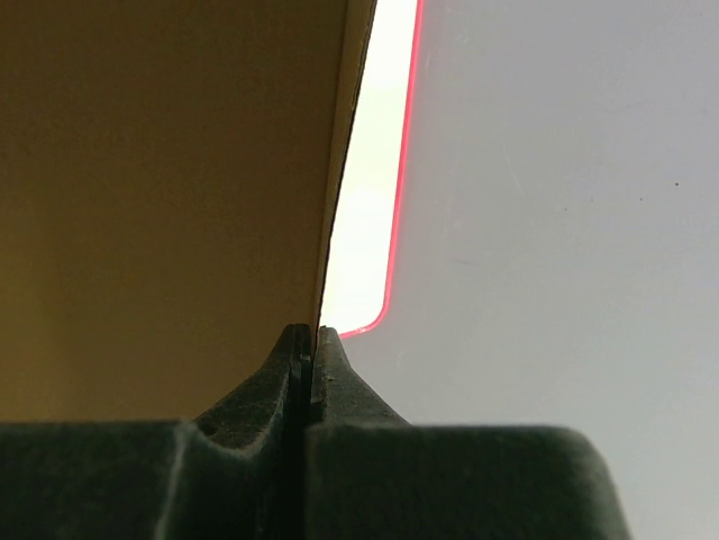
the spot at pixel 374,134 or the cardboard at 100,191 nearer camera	the cardboard at 100,191
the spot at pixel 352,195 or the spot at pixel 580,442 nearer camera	the spot at pixel 580,442
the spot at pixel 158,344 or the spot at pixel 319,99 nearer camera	the spot at pixel 319,99
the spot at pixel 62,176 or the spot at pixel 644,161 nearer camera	the spot at pixel 62,176
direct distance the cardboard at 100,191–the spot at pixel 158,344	0.06 metres
